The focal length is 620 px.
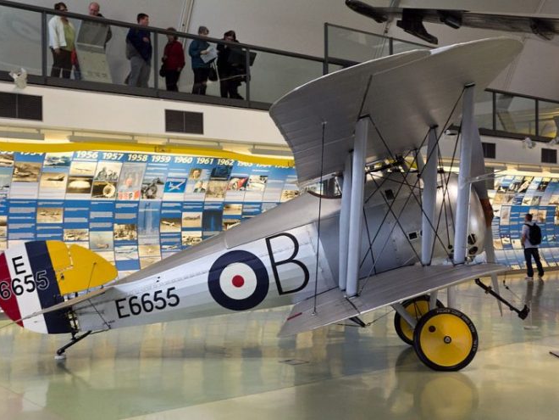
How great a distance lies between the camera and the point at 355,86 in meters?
4.35

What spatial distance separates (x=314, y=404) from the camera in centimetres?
444

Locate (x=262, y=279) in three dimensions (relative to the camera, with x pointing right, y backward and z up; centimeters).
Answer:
(-16, -581, -65)

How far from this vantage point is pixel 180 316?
5865 millimetres

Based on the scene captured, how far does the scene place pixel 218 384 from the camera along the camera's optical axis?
16.5 ft

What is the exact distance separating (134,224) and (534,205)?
10.3m

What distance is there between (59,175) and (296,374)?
4.94 m

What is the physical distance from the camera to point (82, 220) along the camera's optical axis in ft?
29.4

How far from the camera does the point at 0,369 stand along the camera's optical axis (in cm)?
563

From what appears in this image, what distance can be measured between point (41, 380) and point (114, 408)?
115 cm

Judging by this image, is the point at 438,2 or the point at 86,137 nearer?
the point at 86,137

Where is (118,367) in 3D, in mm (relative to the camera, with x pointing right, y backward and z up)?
(-1472, -5662, -1437)

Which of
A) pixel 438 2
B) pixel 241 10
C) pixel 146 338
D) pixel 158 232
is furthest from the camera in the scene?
pixel 438 2

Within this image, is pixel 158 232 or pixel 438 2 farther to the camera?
pixel 438 2

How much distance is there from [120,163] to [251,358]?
408 cm

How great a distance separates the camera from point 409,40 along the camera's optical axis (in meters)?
15.2

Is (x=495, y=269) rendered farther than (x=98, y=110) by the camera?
No

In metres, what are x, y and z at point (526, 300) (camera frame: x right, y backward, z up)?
(4.04, -10.11, -1.48)

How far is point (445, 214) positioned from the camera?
19.2ft

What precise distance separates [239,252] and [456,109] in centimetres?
244

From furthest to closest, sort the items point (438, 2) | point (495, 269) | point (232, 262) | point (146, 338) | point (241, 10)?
point (438, 2), point (241, 10), point (146, 338), point (232, 262), point (495, 269)

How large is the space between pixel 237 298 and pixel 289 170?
5.03m

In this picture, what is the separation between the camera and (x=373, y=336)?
282 inches
